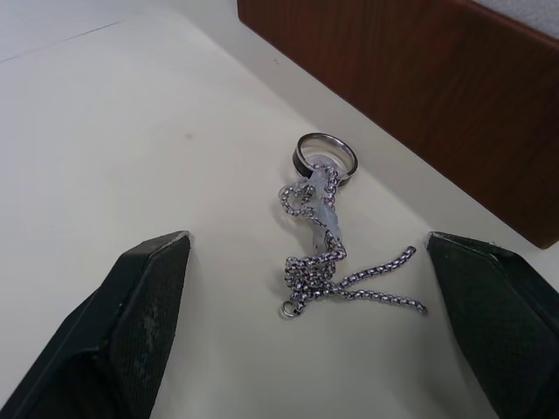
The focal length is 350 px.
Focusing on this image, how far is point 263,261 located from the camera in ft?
0.340

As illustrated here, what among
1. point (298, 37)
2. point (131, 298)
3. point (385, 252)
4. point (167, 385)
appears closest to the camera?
point (131, 298)

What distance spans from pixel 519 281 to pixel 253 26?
0.526ft

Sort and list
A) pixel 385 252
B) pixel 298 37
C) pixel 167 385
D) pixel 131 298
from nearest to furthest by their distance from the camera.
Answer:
pixel 131 298, pixel 167 385, pixel 385 252, pixel 298 37

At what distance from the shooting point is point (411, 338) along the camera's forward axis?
0.297 feet

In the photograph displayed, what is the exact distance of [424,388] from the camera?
83 mm

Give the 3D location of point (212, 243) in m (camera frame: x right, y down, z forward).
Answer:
(-0.021, 0.011, 0.107)

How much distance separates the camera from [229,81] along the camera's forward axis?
0.156 meters

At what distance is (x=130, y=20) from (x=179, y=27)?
3.0cm

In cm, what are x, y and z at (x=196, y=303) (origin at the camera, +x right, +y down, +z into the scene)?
(-2.3, 2.7, 9.6)

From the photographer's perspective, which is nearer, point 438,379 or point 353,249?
point 438,379

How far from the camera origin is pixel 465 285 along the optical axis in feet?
0.263

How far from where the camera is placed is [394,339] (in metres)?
0.090

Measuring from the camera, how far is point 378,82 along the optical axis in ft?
0.407

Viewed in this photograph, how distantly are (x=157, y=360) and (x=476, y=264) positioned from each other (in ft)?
0.237

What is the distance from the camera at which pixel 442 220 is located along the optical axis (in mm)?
112

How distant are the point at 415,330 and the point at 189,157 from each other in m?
0.093

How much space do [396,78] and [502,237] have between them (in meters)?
0.062

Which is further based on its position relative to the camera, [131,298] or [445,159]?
[445,159]

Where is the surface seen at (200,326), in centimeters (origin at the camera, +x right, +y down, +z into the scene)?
(-2.1, 3.2, 9.2)

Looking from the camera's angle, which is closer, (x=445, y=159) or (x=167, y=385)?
(x=167, y=385)

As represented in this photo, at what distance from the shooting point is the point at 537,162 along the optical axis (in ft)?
0.301
